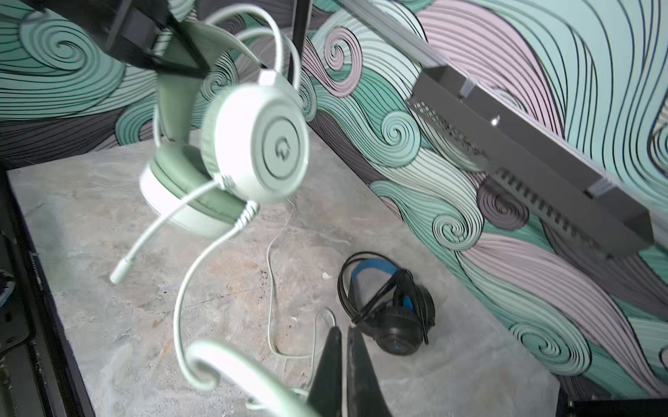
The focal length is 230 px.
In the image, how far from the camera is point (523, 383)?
55.4cm

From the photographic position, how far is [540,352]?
0.61 metres

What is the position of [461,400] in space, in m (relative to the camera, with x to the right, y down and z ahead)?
(0.247, 0.382, 0.491)

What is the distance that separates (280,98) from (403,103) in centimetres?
51.2

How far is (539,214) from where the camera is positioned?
1.231ft

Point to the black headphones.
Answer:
(390, 307)

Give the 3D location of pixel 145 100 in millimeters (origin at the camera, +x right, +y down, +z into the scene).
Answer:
(-517, -257, 613)

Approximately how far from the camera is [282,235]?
1.915ft

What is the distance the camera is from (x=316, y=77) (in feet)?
2.65

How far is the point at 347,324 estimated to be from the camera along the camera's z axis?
1.670 feet

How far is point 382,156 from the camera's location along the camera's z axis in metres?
0.74

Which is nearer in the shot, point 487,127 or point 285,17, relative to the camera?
point 487,127

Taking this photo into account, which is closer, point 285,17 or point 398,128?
point 398,128

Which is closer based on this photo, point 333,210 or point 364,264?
point 364,264

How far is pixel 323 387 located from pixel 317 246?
0.54 m

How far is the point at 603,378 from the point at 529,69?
2.156ft

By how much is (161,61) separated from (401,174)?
59.6 centimetres

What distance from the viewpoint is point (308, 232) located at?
2.010ft
